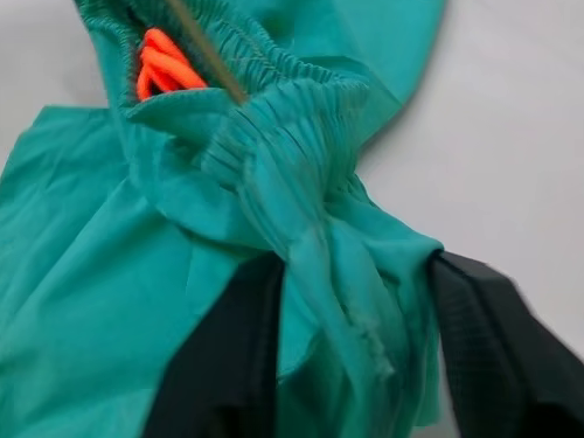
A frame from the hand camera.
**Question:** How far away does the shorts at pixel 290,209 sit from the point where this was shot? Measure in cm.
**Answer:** approximately 8.7cm

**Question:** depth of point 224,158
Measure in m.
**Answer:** approximately 0.099m

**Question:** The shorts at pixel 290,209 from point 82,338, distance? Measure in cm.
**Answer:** approximately 13.9cm

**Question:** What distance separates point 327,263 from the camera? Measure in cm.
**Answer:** approximately 8.3cm

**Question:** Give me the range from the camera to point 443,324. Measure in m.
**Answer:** approximately 0.084m

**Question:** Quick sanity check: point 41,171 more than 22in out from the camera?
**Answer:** no

